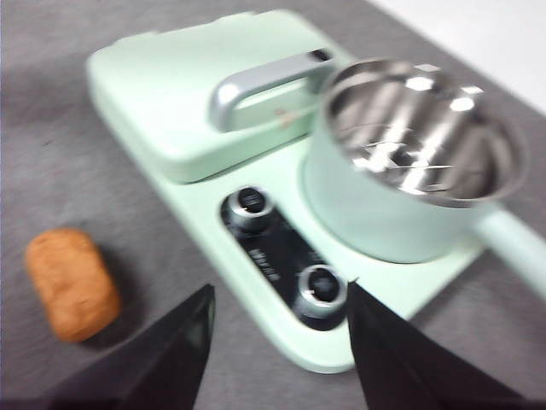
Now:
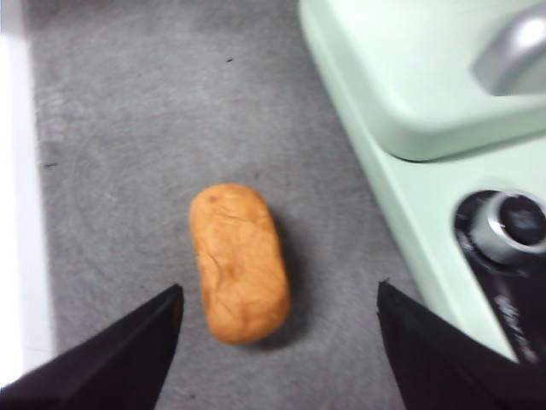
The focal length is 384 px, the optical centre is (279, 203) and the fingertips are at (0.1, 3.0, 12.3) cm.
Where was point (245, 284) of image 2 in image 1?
[76, 290]
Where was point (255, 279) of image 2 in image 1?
[84, 285]
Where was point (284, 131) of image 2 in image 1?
[101, 187]
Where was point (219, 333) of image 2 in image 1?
[61, 331]
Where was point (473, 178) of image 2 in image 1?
[229, 186]
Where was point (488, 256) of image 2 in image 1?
[242, 228]
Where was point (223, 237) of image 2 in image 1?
[52, 263]
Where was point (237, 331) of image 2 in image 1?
[76, 325]
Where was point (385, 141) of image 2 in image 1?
[170, 174]
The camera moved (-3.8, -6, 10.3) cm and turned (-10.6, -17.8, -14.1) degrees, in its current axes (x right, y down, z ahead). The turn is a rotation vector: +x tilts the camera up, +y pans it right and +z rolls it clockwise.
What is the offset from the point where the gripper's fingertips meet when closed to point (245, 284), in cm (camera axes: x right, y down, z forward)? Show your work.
Same point in image 1: (76, 290)
Lens distortion: small
Without the rotation = (76, 290) rotated by (10.6, 17.8, 14.1) degrees = (207, 180)
Shift in y = 180 - 284 = -104 px
Pixels from centre = 180 - 203 = -23 px
Depth = (focal length · move down - pixels from centre · move ahead) / shift = (384 · (-6) - (-23) · 10.3) / (-104) = (-2304 - (-236.9)) / (-104) = -2067.1 / (-104) = 19.9 cm
Right of the camera = (x - centre x) · depth / focal length = (245 - 279) · 19.9 / 384 = -1.8 cm
Down from the camera = (y - centre y) · depth / focal length = (284 - 203) · 19.9 / 384 = 4.2 cm
From the fingertips = (right, down, depth) - fingertips = (-1.8, 4.2, 19.9) - (0.1, 3.0, 12.3) = (-1.9, 1.2, 7.6) cm
Between the fingers? no
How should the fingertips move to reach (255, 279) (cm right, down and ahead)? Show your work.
Same point in image 1: (84, 285)
Lens distortion: small
Without the rotation = (84, 285) rotated by (10.6, 17.8, 14.1) degrees = (214, 178)
Shift in y = 178 - 279 = -101 px
Pixels from centre = 178 - 203 = -25 px
Depth = (focal length · move down - pixels from centre · move ahead) / shift = (384 · (-6) - (-25) · 10.3) / (-101) = (-2304 - (-257.5)) / (-101) = -2046.5 / (-101) = 20.3 cm
Right of the camera = (x - centre x) · depth / focal length = (255 - 279) · 20.3 / 384 = -1.3 cm
Down from the camera = (y - centre y) · depth / focal length = (279 - 203) · 20.3 / 384 = 4.0 cm
From the fingertips = (right, down, depth) - fingertips = (-1.3, 4.0, 20.3) - (0.1, 3.0, 12.3) = (-1.4, 1.0, 8.0) cm
Between the fingers? no
